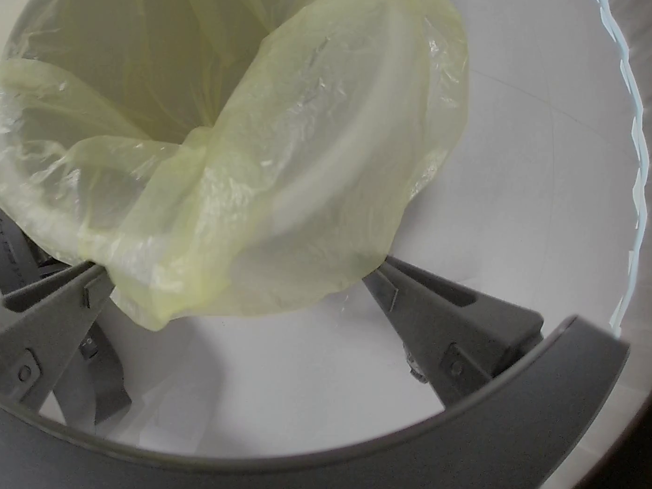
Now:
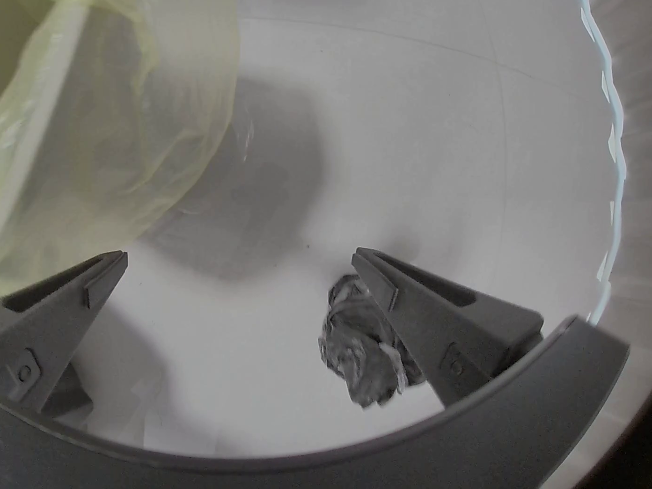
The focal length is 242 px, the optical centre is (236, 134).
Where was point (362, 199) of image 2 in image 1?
[442, 215]
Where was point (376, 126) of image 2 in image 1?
[457, 149]
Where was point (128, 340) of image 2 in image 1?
[190, 339]
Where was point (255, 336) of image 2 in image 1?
[328, 341]
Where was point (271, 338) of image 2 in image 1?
[343, 344]
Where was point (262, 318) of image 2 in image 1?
[339, 323]
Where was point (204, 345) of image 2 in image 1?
[274, 348]
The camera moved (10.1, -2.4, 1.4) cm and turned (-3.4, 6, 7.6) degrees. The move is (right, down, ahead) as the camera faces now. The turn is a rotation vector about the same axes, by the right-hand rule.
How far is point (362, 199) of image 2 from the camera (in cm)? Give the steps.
Match in image 1: (442, 215)
Lens distortion: too large to triangulate
Estimated depth ~ 27.0 cm
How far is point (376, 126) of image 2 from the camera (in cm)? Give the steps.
Match in image 1: (457, 149)
Lens distortion: too large to triangulate
Estimated depth ~ 28.1 cm
